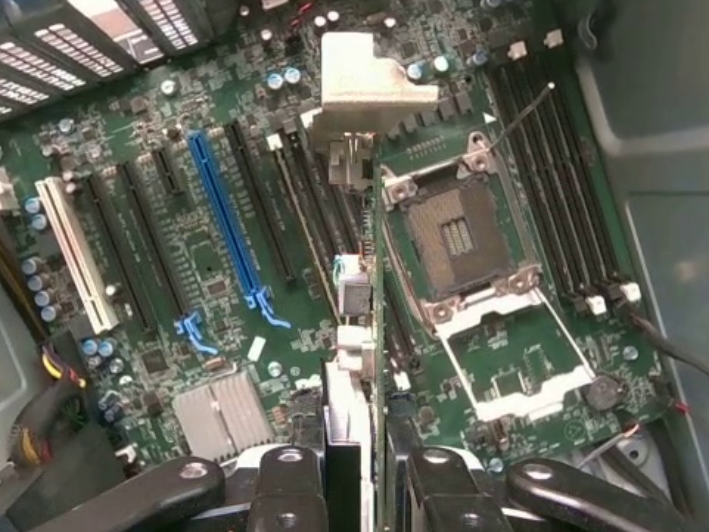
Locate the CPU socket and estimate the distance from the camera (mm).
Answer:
(462, 238), 326 mm

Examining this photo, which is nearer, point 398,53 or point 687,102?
point 687,102

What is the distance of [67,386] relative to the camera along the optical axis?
26.3cm

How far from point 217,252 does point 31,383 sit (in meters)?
0.12

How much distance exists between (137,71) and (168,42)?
3.7 cm

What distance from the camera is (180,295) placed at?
311 mm

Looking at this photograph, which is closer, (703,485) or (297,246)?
(297,246)

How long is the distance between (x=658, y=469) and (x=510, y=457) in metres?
0.11

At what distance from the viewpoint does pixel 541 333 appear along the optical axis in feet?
1.12

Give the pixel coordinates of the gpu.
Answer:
(364, 89)

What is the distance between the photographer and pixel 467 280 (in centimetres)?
32.8

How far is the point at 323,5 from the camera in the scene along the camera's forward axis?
0.30 m

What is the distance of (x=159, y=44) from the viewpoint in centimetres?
27.4

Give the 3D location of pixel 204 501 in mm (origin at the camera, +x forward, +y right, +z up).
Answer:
(97, -25, -39)

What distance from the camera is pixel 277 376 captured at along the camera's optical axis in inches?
12.86

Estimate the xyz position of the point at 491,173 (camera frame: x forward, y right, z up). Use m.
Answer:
(0.324, 0.075, 0.052)

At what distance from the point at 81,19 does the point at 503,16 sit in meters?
0.22

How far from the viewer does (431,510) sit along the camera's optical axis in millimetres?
94

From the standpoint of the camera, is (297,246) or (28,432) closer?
(28,432)
